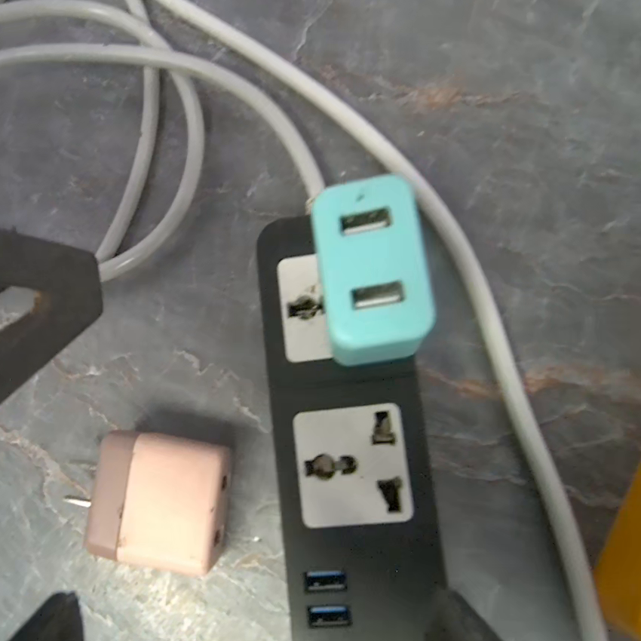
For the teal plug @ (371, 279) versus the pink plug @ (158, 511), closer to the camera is the teal plug.
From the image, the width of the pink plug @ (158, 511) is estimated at 2in.
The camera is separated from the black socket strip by 6in.
